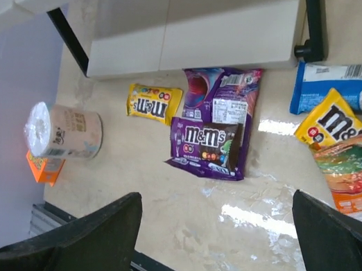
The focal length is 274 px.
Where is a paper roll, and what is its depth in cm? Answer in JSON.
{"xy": [64, 130], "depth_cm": 51.6}
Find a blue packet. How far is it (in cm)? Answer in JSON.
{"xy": [357, 82], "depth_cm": 27.8}
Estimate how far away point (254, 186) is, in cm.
37.0
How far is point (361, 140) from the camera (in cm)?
25.2
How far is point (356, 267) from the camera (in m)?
0.08
